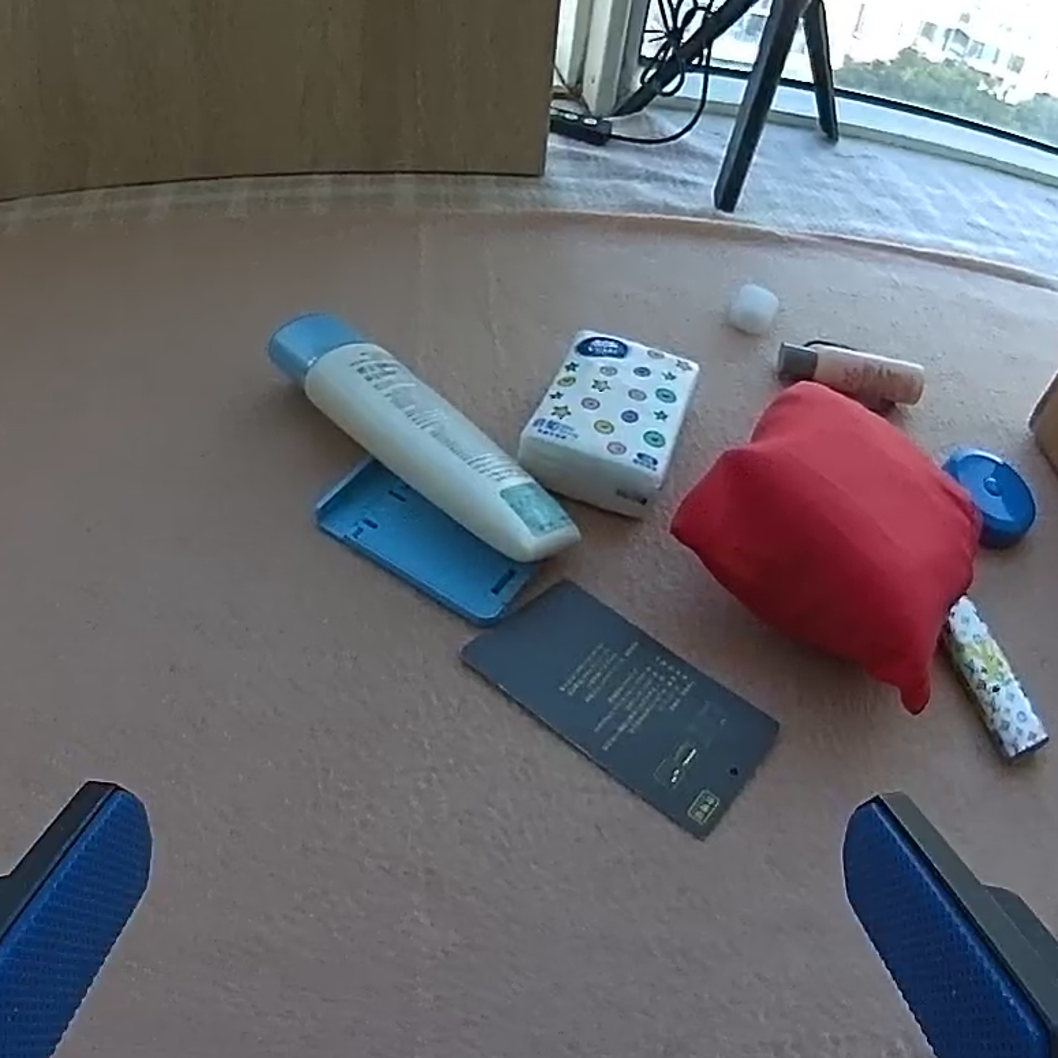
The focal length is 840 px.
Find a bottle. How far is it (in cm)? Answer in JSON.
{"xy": [361, 385], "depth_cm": 30.1}
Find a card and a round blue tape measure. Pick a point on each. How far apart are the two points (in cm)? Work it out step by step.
Card: at (642, 711), depth: about 26.8 cm
Round blue tape measure: at (998, 490), depth: about 32.9 cm
Gap across the image: about 19.4 cm
Depth gap = 32.9 - 26.8 = 6.1 cm
Straight-line distance = sqrt(gap across the image^2 + depth gap^2) = sqrt(19.4^2 + 6.1^2) = 20.3 cm
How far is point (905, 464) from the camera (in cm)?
29.3
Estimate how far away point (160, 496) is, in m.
0.307
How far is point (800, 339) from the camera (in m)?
0.399
